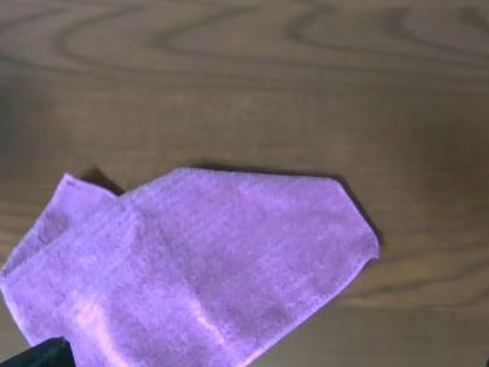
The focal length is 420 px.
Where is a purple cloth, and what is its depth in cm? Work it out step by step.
Location: (173, 271)
Edge pixels: (120, 197), (251, 360)
Size in the image = sqrt((251 - 120)^2 + (360 - 197)^2) = 209 px
Physical size ≈ 16.9 cm
Distance = focal length * physical size / size in the image = 420 * 16.9 / 209 = 34.0 cm
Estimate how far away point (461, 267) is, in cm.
34.2
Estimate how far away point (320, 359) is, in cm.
33.4
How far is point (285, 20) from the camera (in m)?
0.41
